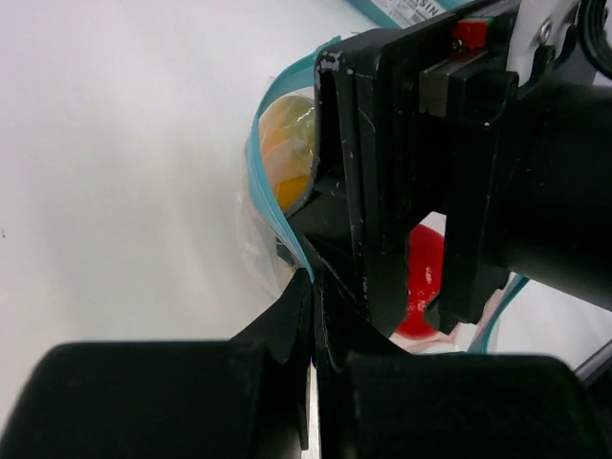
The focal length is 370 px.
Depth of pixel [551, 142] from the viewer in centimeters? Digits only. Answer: 8.9
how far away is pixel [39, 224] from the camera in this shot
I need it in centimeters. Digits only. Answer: 23.5
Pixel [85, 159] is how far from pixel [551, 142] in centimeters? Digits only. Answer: 27.7
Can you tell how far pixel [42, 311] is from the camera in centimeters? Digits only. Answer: 22.1
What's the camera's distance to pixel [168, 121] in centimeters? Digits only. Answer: 29.4
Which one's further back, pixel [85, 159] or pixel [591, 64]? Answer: pixel [85, 159]
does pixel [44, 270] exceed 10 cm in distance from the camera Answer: yes
